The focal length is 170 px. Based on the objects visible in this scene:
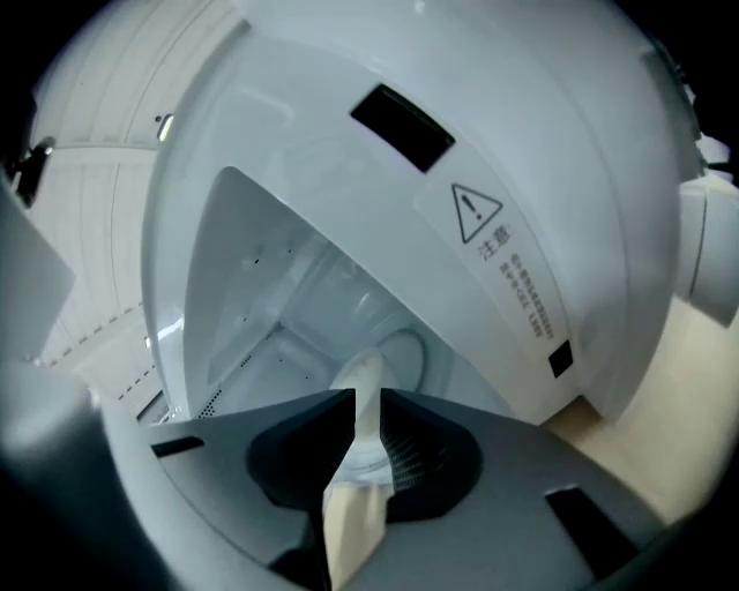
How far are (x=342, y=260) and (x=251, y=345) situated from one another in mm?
219

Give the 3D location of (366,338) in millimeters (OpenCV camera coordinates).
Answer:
(1, 71, 353)

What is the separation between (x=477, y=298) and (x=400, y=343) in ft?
0.718

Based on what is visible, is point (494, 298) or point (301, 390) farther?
point (301, 390)

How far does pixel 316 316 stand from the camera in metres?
0.364

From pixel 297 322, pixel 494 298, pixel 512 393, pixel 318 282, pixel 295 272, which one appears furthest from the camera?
pixel 297 322

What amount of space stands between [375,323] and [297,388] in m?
0.200

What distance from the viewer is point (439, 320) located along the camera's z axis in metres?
0.055

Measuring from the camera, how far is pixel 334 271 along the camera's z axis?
1.039ft

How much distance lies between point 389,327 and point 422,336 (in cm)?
9.4

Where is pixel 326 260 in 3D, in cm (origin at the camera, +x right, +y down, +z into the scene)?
(-7.1, -7.8, 30.3)

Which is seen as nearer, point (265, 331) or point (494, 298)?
point (494, 298)

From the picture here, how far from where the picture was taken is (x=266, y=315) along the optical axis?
27.4 cm

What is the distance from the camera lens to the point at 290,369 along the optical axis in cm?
32.7

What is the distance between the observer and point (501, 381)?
0.211 feet

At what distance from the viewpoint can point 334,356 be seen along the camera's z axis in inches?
15.52

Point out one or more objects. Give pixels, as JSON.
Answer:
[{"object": "microwave", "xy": [289, 149]}]

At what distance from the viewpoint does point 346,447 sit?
0.295ft
